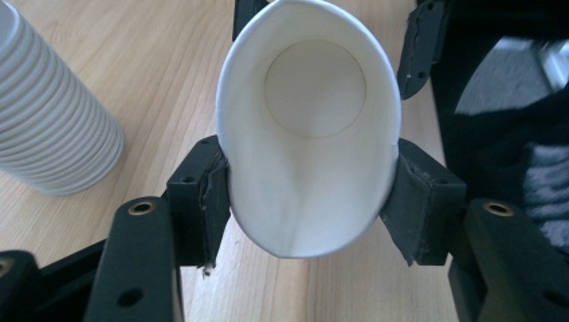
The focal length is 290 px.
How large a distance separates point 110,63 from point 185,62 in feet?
0.241

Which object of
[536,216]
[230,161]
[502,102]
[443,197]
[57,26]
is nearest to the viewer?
[443,197]

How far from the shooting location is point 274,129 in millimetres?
132

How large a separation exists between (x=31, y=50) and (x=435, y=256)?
0.666ft

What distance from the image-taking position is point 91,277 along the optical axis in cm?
6.8

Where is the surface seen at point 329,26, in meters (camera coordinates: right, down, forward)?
(0.015, -0.044, 0.094)

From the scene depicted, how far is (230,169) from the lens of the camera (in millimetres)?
96

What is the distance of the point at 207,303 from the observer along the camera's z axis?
0.166 metres

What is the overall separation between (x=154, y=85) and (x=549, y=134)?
0.342m

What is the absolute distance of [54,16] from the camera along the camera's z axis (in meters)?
0.319

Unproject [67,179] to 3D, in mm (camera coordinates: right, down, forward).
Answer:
(-144, 12, 192)

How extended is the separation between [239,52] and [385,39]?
22.9 centimetres

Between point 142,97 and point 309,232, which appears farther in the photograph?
point 142,97

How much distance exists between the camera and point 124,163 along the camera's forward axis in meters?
0.217

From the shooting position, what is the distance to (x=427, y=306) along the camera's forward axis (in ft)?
0.525

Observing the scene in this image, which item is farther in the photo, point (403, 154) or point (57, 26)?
point (57, 26)

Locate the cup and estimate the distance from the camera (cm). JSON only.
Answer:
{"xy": [309, 134], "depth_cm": 13.7}

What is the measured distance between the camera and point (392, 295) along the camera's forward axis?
0.537 ft
